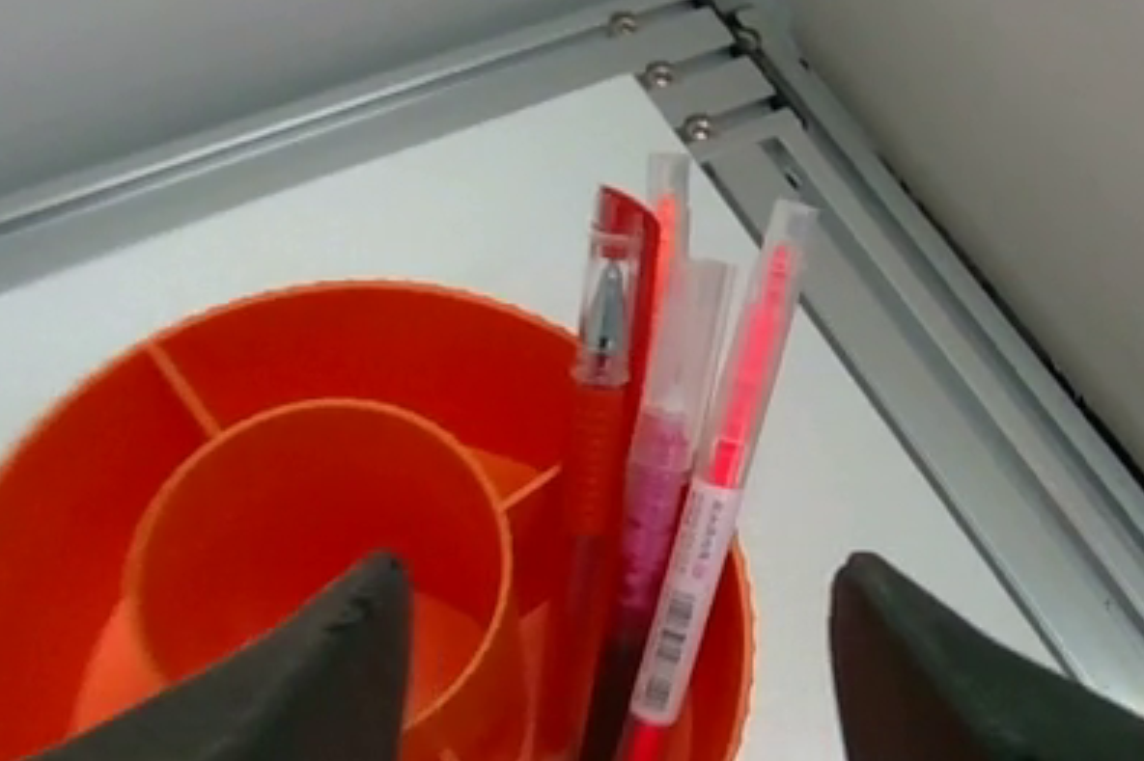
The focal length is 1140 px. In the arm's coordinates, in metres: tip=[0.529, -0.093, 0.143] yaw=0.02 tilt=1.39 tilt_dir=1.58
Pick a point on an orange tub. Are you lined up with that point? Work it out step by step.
Orange tub: pixel (291, 432)
Going straight down, the gripper lands at: (606, 735)
Error right in the picture ≈ -0.057 m
Error up in the picture ≈ 0.043 m
Picture right, in the arm's axes = (cos(yaw), sin(yaw)) = (cos(0.02), sin(0.02)) = (1.000, 0.020)
Picture up, in the arm's axes = (-sin(yaw), cos(yaw)) = (-0.020, 1.000)
Move = error right · picture right + error up · picture up = -0.057 · (1.000, 0.020) + 0.043 · (-0.020, 1.000) = (-0.058, 0.042) m
Target = tip + move = (0.529, -0.093) + (-0.058, 0.042) = (0.471, -0.051) m
Length of the move = √((-0.058)² + 0.042²) = 0.072 m
Lined up (within 0.02 m)? 0.072 ≥ 0.02, so no
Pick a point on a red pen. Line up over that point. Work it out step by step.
Red pen: pixel (748, 380)
Going straight down, the gripper lands at: (606, 735)
Error right in the picture ≈ 0.025 m
Error up in the picture ≈ 0.055 m
Picture right, in the arm's axes = (cos(yaw), sin(yaw)) = (cos(0.02), sin(0.02)) = (1.000, 0.020)
Picture up, in the arm's axes = (-sin(yaw), cos(yaw)) = (-0.020, 1.000)
Move = error right · picture right + error up · picture up = 0.025 · (1.000, 0.020) + 0.055 · (-0.020, 1.000) = (0.024, 0.056) m
Target = tip + move = (0.529, -0.093) + (0.024, 0.056) = (0.553, -0.037) m
Length of the move = √(0.024² + 0.056²) = 0.061 m
Lined up before moving (within 0.02 m)? 0.061 ≥ 0.02, so no
